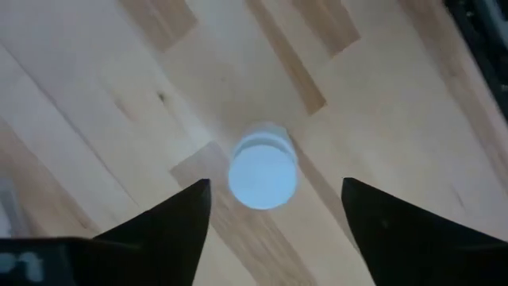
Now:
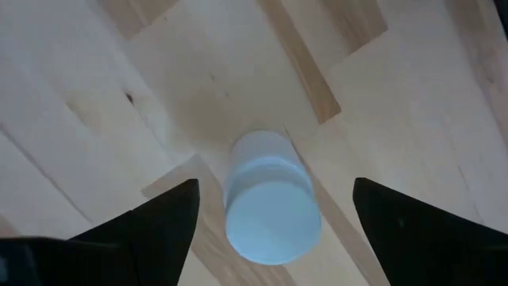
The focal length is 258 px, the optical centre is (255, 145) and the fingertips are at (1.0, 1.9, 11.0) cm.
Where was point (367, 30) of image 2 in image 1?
[342, 37]
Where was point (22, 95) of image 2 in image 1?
[81, 95]
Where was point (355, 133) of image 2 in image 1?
[339, 122]
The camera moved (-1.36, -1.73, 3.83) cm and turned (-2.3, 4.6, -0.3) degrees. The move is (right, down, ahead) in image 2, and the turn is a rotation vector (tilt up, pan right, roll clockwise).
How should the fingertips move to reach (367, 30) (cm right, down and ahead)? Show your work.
Match in image 1: (342, 37)
Lens distortion: small
Without the rotation = (342, 37) rotated by (2.3, -4.6, 0.3) degrees = (321, 28)
Parallax in x = 321 − 367 = -46 px
Pixels from centre = 321 − 255 = 66 px
Depth = (focal length × move right − pixels from centre × move ahead) ÷ parallax = (258 × (-1.36) − 66 × 3.83) ÷ (-46) = (-350.88 − 252.78) ÷ (-46) = -603.66 ÷ (-46) = 13.1 cm
Right of the camera = (x − centre x) × depth ÷ focal length = (367 − 255) × 13.1 ÷ 258 = 5.7 cm
Down from the camera = (y − centre y) × depth ÷ focal length = (30 − 145) × 13.1 ÷ 258 = -5.8 cm
From the fingertips = (right, down, depth) − fingertips = (5.7, -5.8, 13.1) − (1.0, 1.9, 11.0) = (4.7, -7.7, 2.1) cm
Would closing now pinch that exact spot? no
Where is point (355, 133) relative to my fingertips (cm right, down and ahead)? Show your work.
Match in image 1: (339, 122)
Lens distortion: small
Without the rotation = (339, 122) rotated by (2.3, -4.6, 0.3) degrees = (317, 113)
Parallax in x = 317 − 355 = -38 px
Pixels from centre = 317 − 255 = 62 px
Depth = (focal length × move right − pixels from centre × move ahead) ÷ parallax = (258 × (-1.36) − 62 × 3.83) ÷ (-38) = (-350.88 − 237.46) ÷ (-38) = -588.34 ÷ (-38) = 15.5 cm
Right of the camera = (x − centre x) × depth ÷ focal length = (355 − 255) × 15.5 ÷ 258 = 6.0 cm
Down from the camera = (y − centre y) × depth ÷ focal length = (133 − 145) × 15.5 ÷ 258 = -0.7 cm
From the fingertips = (right, down, depth) − fingertips = (6.0, -0.7, 15.5) − (1.0, 1.9, 11.0) = (5.0, -2.6, 4.5) cm
Would closing now pinch that exact spot? no
